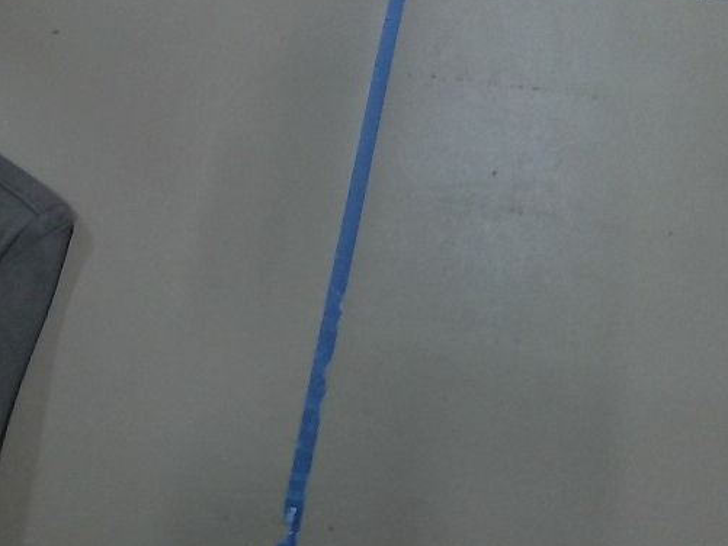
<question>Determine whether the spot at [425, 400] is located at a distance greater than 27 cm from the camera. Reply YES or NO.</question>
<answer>YES</answer>
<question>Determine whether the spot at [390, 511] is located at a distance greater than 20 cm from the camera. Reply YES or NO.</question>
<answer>YES</answer>
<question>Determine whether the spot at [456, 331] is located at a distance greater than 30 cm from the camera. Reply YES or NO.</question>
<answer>YES</answer>
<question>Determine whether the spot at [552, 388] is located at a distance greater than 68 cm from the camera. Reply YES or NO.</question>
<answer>NO</answer>
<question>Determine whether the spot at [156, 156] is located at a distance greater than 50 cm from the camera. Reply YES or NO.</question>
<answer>NO</answer>
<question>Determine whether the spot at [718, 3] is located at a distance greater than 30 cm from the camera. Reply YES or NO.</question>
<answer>YES</answer>
